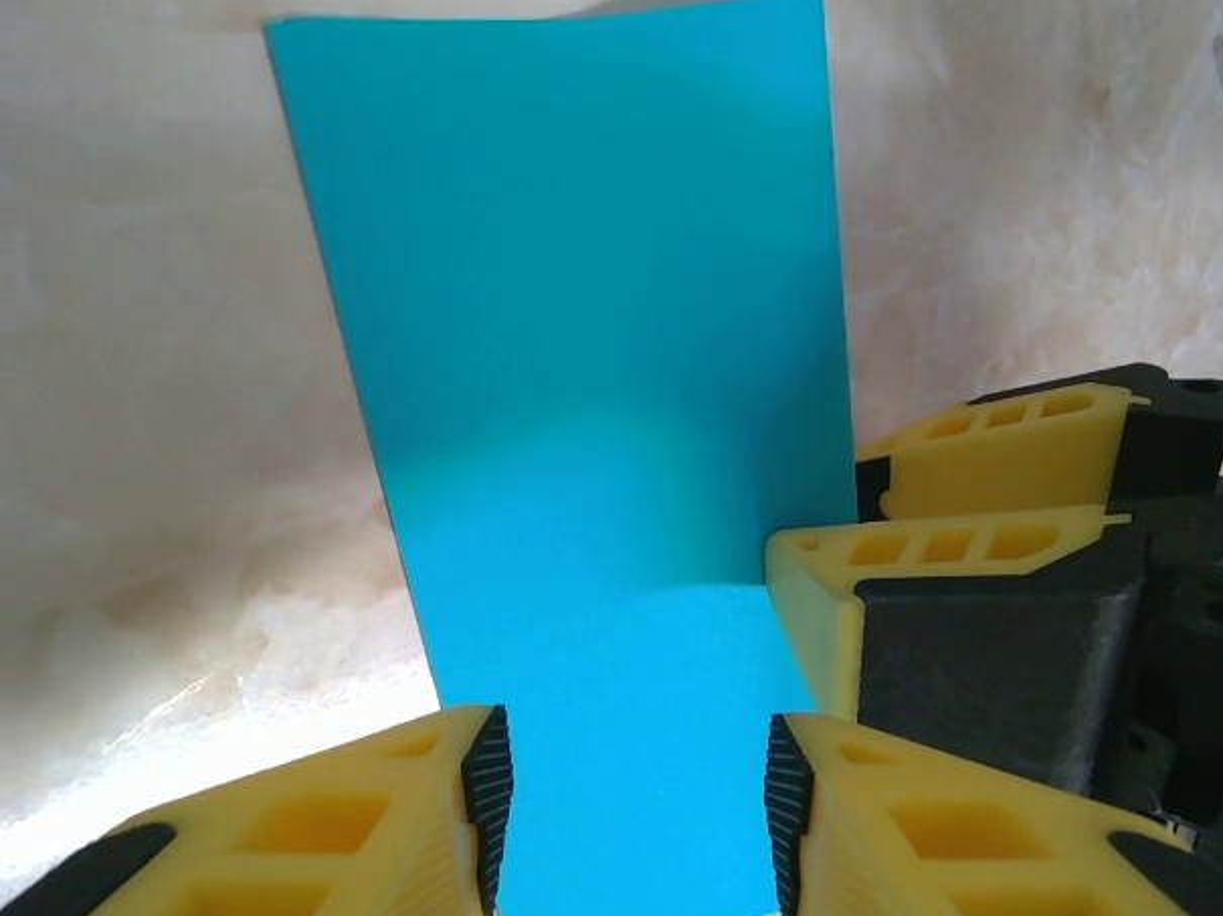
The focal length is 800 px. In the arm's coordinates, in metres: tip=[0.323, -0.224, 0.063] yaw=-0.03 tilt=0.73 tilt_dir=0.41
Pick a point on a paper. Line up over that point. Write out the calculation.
Paper: at (577, 213)
Spot straight below the gripper: (452, 626)
Offset right in the image ≈ 0.024 m
Offset up in the image ≈ 0.068 m
Image right, in the arm's axes = (cos(yaw), sin(yaw)) = (cos(-0.03), sin(-0.03)) = (1.000, -0.030)
Image up, in the arm's axes = (-sin(yaw), cos(yaw)) = (0.030, 1.000)
Move = offset right × image right + offset up × image up = 0.024 × (1.000, -0.030) + 0.068 × (0.030, 1.000) = (0.026, 0.067) m
New position = tip + move = (0.323, -0.224) + (0.026, 0.067) = (0.349, -0.157) m
Distance to move = √(0.026² + 0.067²) = 0.072 m
Lined up already (within 0.02 m)? 0.072 ≥ 0.02, so no
